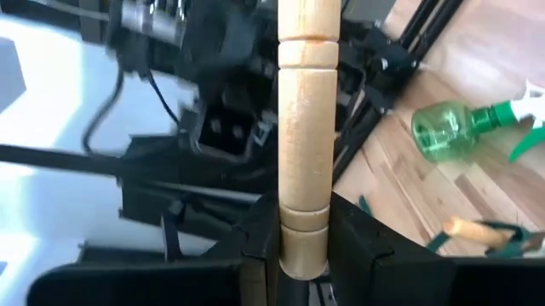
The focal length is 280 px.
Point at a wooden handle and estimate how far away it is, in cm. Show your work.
Position in the image: (458, 228)
Opposite edges: (443, 223), (506, 242)
Size in pixels = sqrt((506 - 443)^2 + (242 - 223)^2) = 66 px
Real size: about 5.7 cm
Distance from the camera = focal length * real size / size in pixels = 280 * 5.7 / 66 = 24.2 cm
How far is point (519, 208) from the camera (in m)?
0.341
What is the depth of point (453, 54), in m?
0.465
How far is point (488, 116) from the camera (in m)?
0.355
